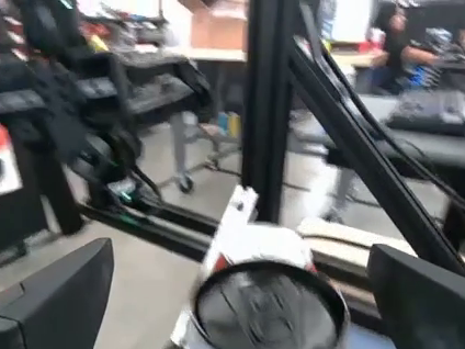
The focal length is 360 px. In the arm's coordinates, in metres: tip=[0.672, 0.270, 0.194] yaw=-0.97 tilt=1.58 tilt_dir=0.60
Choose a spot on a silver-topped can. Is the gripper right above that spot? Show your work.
Silver-topped can: pixel (268, 316)
Spot straight below the gripper: (242, 324)
Error right in the picture: about 0.009 m
Error up in the picture: about 0.004 m
Picture right, in the arm's axes = (cos(yaw), sin(yaw)) = (cos(-0.97), sin(-0.97)) = (0.565, -0.825)
Picture up, in the arm's axes = (-sin(yaw), cos(yaw)) = (0.825, 0.565)
Move = error right * picture right + error up * picture up = 0.009 * (0.565, -0.825) + 0.004 * (0.825, 0.565) = (0.008, -0.005) m
Goal = tip + move = (0.672, 0.270) + (0.008, -0.005) = (0.680, 0.265) m
Distance to move = sqrt(0.008^2 + (-0.005)^2) = 0.009 m
Lined up (within 0.02 m)? 0.009 < 0.02, so yes
